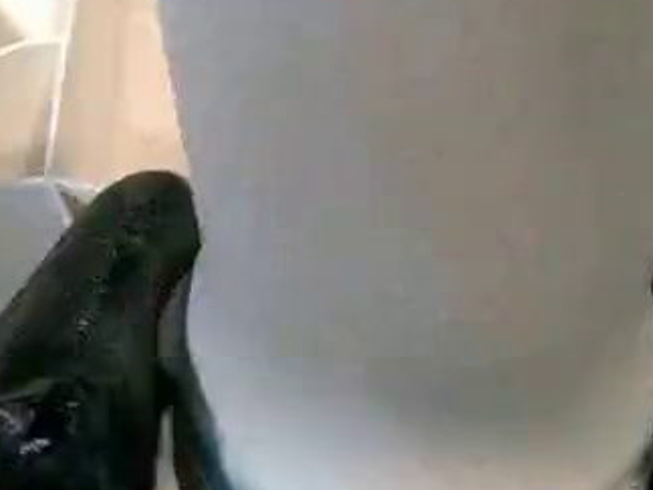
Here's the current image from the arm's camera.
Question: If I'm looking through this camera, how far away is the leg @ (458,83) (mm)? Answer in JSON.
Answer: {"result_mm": 46}

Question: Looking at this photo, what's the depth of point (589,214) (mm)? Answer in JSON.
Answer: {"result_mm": 55}

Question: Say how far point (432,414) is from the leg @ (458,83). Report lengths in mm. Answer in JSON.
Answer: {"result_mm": 33}

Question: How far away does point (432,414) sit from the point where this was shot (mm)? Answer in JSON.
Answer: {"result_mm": 69}

